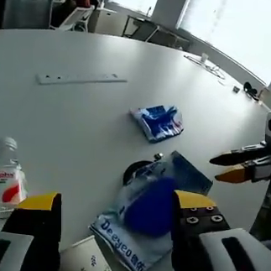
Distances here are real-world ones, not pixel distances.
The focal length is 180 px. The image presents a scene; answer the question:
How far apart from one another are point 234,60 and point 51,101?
246.9 cm

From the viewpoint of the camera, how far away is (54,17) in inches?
59.53

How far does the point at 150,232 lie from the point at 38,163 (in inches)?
7.81

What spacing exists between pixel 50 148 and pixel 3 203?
0.492 ft

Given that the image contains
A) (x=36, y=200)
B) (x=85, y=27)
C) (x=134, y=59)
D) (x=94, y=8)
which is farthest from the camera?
(x=85, y=27)

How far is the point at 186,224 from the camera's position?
76mm

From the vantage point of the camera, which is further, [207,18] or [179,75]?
[207,18]

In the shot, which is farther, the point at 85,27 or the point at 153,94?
the point at 85,27

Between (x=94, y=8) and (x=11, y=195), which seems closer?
(x=11, y=195)

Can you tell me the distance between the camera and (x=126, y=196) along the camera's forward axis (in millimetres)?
243

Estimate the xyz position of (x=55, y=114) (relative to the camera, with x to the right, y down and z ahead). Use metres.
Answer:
(-0.166, -0.042, 0.342)

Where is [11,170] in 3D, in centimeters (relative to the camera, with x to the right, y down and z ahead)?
(-14.6, 4.7, 17.1)

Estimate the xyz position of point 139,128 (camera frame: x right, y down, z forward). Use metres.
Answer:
(0.010, -0.016, 0.414)

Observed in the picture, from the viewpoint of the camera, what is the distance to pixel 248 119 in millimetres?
816

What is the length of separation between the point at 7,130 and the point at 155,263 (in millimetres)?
326

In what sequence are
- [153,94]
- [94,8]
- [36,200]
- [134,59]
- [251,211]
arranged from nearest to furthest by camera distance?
[36,200] → [251,211] → [153,94] → [134,59] → [94,8]

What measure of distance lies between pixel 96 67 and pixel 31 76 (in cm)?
24.2

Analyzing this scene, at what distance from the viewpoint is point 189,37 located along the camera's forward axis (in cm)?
238.4

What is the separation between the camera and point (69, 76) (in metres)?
0.469

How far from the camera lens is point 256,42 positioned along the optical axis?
169.9 centimetres

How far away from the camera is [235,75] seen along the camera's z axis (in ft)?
6.734

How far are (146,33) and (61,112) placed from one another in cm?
132.3

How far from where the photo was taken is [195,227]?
73 mm
